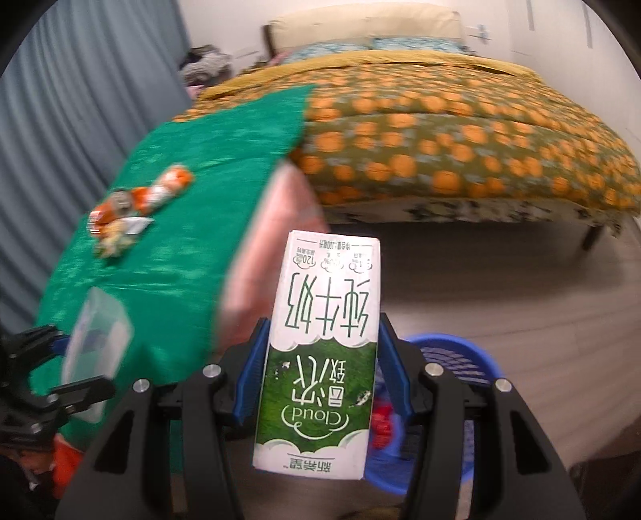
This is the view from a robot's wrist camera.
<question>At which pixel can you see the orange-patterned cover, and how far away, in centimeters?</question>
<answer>(460,140), 37.5 cm</answer>
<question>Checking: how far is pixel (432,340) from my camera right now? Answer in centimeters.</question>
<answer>Around 33.9 cm</answer>
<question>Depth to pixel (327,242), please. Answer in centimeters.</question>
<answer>Around 12.3 cm</answer>
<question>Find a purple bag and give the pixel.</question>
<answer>Not in frame</answer>
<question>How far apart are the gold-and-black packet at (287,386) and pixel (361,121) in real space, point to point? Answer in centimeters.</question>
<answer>No gold-and-black packet visible</answer>
